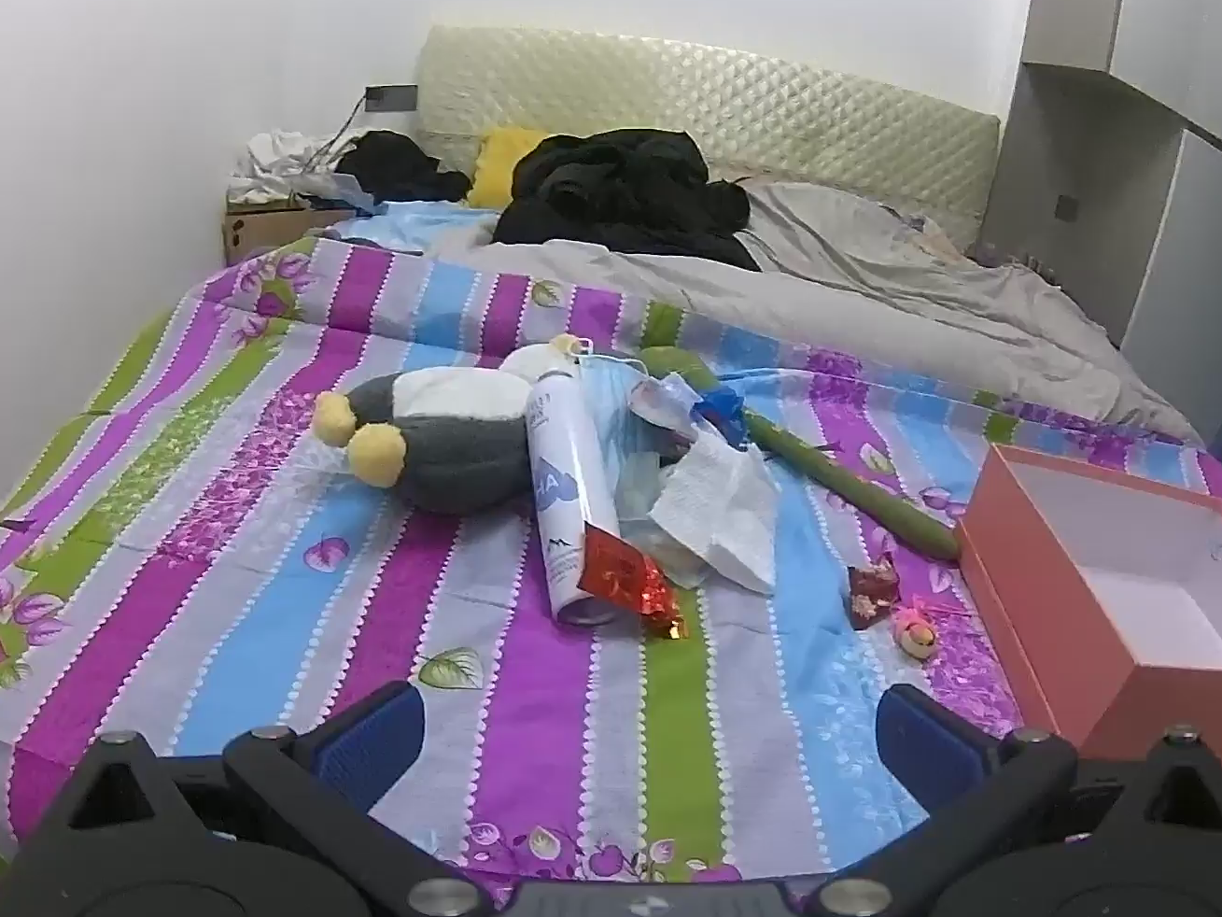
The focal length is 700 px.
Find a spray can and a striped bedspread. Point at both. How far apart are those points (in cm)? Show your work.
Spray can: at (572, 495), depth ≈ 53.6 cm
Striped bedspread: at (189, 575), depth ≈ 49.1 cm
Offset in the image plane ≈ 33.2 cm
Depth offset = 53.6 − 49.1 = 4.5 cm
Straight-line distance = √(offset in the image plane² + depth offset²) = √(33.2² + 4.5²) = 33.5 cm
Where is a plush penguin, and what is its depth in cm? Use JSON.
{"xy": [438, 436], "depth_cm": 54.2}
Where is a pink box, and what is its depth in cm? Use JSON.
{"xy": [1132, 604], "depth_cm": 62.4}
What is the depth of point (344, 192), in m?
1.540
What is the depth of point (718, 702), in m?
0.473
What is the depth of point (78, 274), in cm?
101.3
